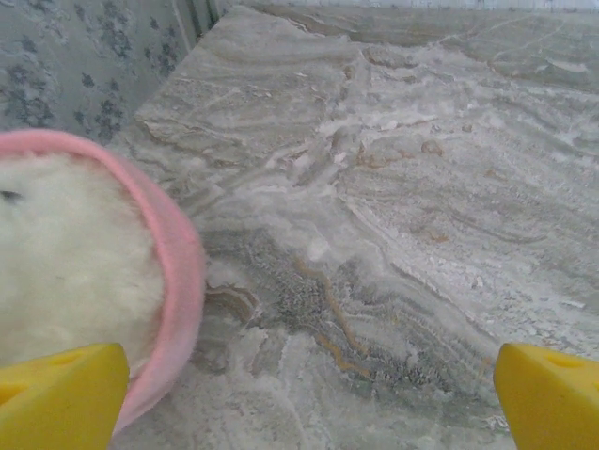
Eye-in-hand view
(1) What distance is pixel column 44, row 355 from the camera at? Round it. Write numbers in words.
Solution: Ten centimetres
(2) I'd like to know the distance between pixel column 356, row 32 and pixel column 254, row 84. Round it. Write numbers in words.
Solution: Twelve centimetres
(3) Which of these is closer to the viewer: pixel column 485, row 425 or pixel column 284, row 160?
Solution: Pixel column 485, row 425
